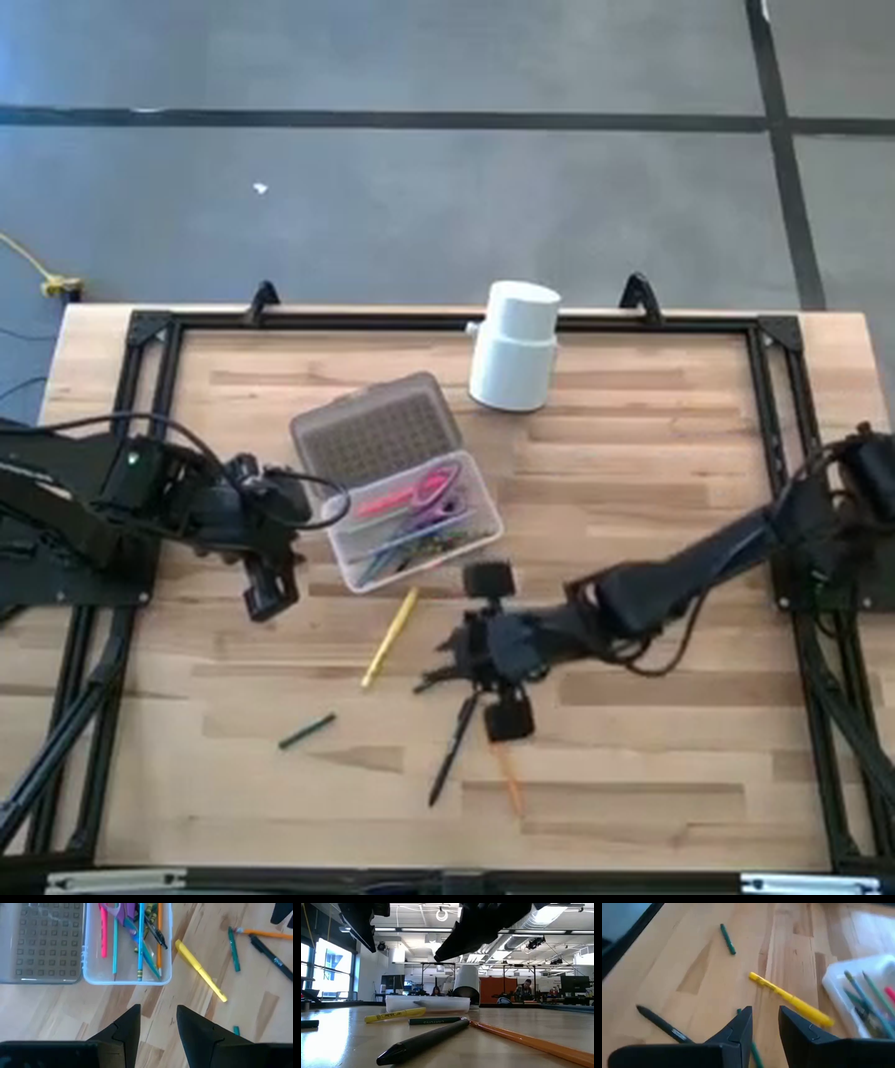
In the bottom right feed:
Prompt: left or right for the highlighter near [789, 998]
[1] right
[2] left
Response: 1

Prompt: If the gripper moves 6 cm in the direction it points, is it still short of the highlighter near [789, 998], or not?
[1] Yes
[2] No
Response: 1

